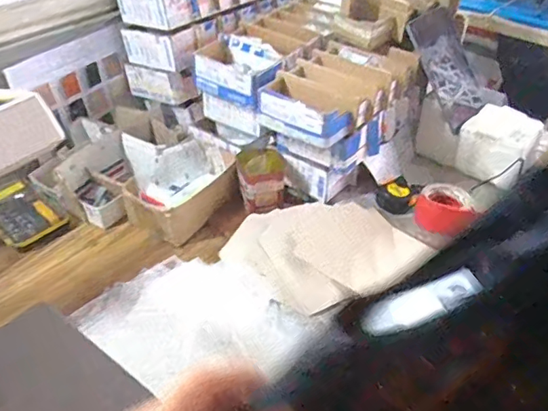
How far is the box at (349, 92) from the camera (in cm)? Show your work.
Edge pixels: (258, 99), (410, 95)
Physical span: about 30.0 cm
Span in the image = sqrt((410 - 258)^2 + (99 - 95)^2) = 152 px
Focal length: about 530 px
Distance = focal length * physical span / span in the image = 530 * 30.0 / 152 = 104.6 cm
